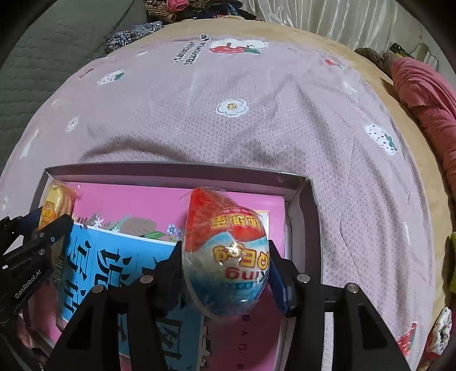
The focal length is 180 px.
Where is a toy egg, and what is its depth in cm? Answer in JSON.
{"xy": [225, 249], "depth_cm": 8.0}
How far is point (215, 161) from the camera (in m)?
0.15
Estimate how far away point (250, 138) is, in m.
0.16
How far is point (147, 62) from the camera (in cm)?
26.7
